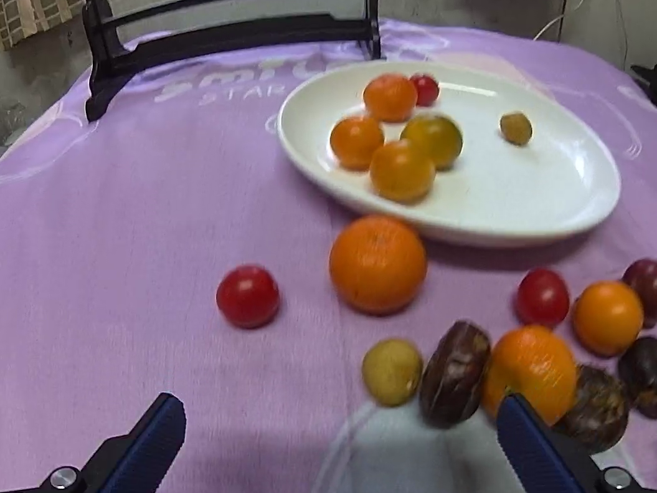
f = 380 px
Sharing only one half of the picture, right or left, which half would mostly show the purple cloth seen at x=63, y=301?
Left.
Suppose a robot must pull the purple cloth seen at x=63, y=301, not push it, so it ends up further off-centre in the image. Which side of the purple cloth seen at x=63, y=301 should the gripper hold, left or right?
Left.
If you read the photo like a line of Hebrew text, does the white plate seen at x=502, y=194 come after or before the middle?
Before.
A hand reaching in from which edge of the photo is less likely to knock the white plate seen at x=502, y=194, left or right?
Left.
